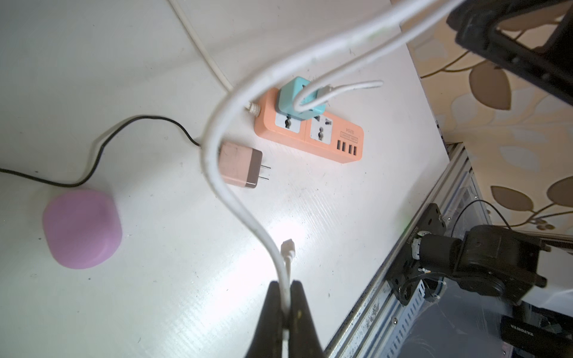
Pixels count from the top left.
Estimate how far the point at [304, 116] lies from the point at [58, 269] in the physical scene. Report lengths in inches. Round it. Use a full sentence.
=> A string stretched from the point at [58, 269] to the point at [304, 116] would measure 10 inches.
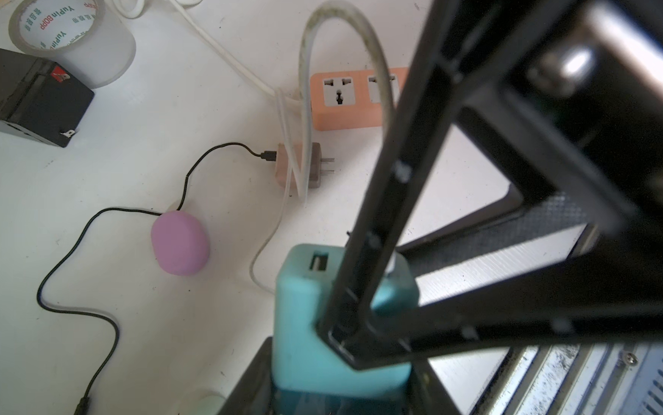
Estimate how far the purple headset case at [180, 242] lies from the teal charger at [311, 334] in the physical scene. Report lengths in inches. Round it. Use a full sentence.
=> A string stretched from the teal charger at [311, 334] to the purple headset case at [180, 242] would measure 8 inches.
